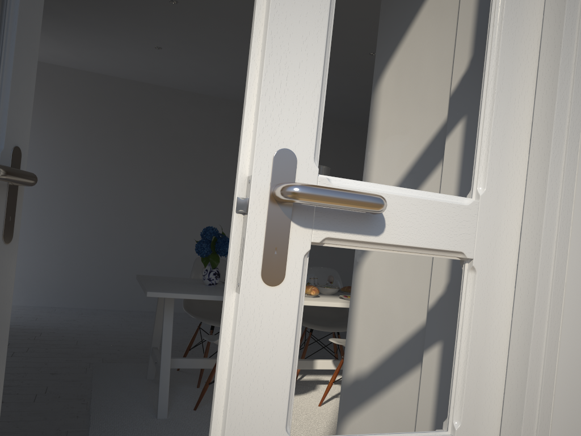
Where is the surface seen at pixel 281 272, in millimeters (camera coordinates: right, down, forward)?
(-15, 55, 799)

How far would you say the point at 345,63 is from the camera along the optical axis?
4.40 m

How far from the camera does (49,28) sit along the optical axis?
170 inches

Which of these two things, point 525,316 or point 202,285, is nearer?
point 525,316

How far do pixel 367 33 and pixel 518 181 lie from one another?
311 centimetres

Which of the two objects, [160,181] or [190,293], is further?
[160,181]

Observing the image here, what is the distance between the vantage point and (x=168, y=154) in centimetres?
578

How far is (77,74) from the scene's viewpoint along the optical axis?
17.8 ft

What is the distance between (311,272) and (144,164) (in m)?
2.76

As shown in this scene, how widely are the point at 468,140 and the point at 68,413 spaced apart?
7.66 feet

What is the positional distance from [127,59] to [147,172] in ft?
4.17

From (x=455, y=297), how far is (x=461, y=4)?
2.50 ft

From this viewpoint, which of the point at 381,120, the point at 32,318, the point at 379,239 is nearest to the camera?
the point at 379,239

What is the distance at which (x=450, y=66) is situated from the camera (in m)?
1.41

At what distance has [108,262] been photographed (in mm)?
5590

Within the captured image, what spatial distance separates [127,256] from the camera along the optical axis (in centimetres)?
566

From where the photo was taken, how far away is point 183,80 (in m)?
5.42

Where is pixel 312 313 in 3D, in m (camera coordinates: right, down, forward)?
(0.17, 0.58, 3.85)

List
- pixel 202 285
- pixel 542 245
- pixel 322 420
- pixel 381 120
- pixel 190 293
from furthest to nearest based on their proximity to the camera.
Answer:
pixel 202 285, pixel 322 420, pixel 190 293, pixel 381 120, pixel 542 245

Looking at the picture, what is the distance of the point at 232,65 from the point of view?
187 inches

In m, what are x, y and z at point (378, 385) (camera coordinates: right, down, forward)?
(0.28, 0.47, 1.59)

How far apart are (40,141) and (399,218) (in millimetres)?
5355
